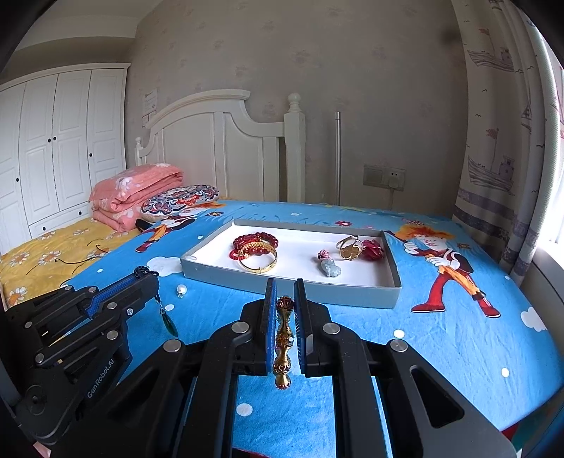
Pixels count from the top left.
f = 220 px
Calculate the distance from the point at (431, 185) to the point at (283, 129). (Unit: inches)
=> 26.7
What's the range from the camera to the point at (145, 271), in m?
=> 0.141
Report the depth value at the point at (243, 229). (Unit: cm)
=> 42.8
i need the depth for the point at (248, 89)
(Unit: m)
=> 0.949
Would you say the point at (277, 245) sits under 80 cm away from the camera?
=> yes
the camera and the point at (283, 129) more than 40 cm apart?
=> yes
